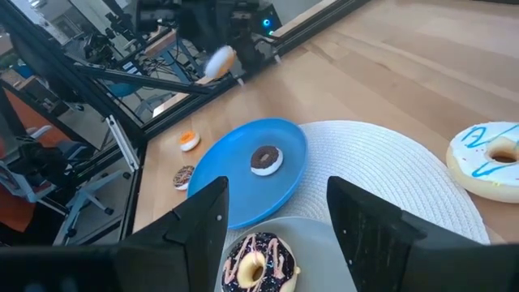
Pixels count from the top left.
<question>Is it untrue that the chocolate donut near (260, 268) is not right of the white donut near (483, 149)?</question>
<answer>no</answer>
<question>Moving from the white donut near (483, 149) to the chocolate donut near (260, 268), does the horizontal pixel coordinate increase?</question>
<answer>no</answer>
